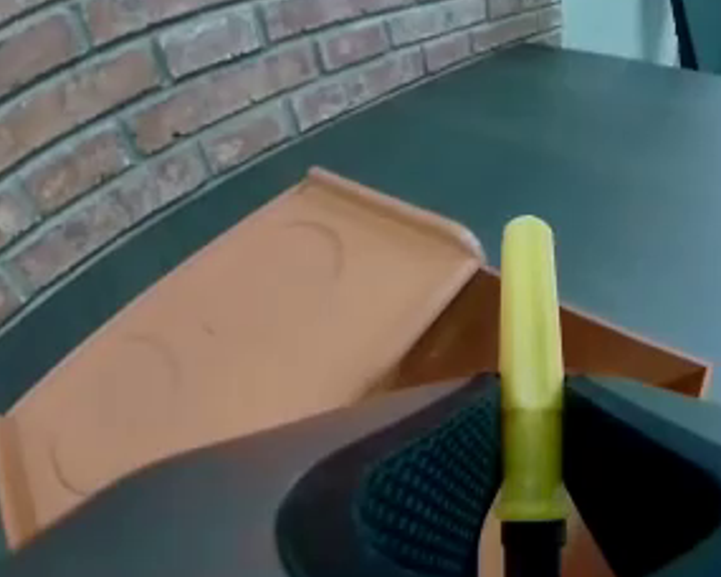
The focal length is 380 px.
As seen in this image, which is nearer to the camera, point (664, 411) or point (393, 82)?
point (664, 411)

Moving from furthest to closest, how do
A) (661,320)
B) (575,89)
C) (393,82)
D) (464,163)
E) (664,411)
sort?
(393,82) → (575,89) → (464,163) → (661,320) → (664,411)

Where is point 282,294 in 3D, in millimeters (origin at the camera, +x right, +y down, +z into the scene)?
(-38, 3, 200)

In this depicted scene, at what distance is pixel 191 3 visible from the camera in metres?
0.350

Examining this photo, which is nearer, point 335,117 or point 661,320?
point 661,320

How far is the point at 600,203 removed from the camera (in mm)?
272

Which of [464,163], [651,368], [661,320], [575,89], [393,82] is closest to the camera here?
[651,368]

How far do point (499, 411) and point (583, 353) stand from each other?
93 mm

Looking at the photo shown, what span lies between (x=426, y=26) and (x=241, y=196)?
380 mm

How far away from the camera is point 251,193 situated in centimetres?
43.7

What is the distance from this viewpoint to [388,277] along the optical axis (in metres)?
0.187

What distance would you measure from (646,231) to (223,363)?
11.47 inches

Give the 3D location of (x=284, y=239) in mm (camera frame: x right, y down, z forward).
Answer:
(-43, -27, 228)

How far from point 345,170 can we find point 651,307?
1.090 ft

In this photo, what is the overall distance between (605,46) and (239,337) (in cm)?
95.2

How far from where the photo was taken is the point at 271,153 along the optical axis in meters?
0.491

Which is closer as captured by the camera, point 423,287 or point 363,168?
point 423,287

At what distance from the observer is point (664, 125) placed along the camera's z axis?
31.4cm

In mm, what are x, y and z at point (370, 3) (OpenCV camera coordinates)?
(-16, -381, 448)

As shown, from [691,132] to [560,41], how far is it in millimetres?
619

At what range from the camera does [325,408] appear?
15.6cm

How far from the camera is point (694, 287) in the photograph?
19.2cm

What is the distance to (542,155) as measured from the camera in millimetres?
341
